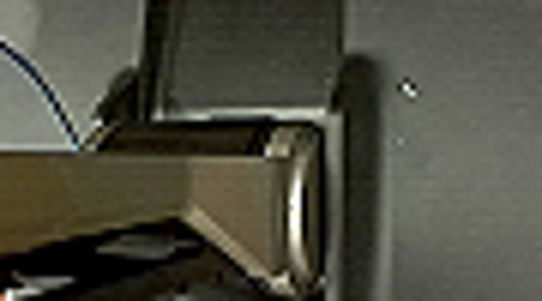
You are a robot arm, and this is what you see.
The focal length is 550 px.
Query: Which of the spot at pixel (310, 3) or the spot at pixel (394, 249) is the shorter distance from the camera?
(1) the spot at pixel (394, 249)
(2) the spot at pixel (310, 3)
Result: 1
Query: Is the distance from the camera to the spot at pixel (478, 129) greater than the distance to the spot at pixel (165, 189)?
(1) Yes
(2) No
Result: 1
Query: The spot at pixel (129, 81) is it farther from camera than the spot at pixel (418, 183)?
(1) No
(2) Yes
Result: 2
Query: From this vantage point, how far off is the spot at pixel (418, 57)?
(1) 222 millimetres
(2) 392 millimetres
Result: 2
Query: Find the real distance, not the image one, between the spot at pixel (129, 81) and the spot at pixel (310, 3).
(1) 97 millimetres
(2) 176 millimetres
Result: 2
